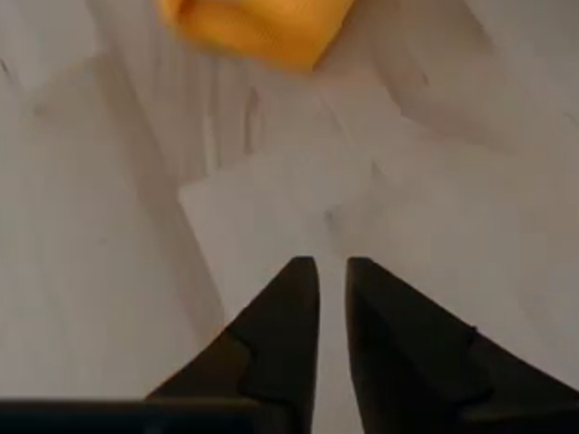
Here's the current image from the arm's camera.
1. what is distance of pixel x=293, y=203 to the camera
Approx. 23.8cm.
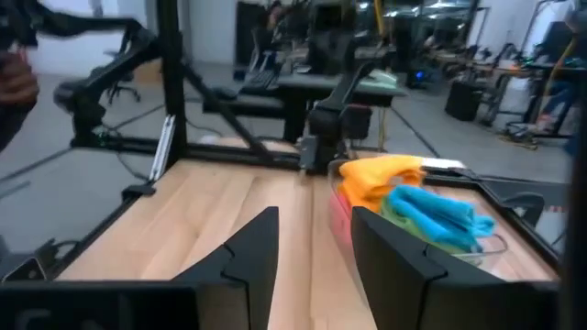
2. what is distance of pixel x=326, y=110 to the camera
Approx. 68.2cm.
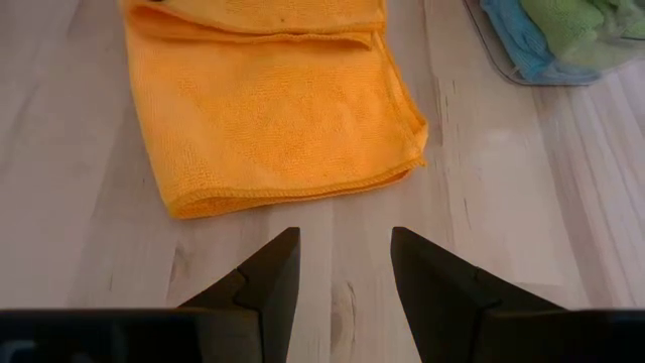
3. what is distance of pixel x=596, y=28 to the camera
Approx. 26.2cm.
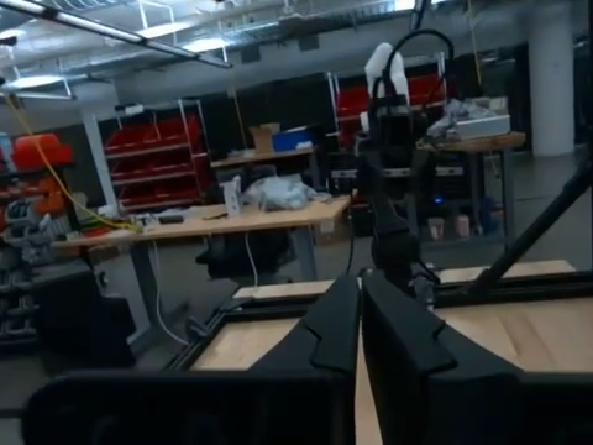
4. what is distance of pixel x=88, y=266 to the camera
Approx. 243.2cm.
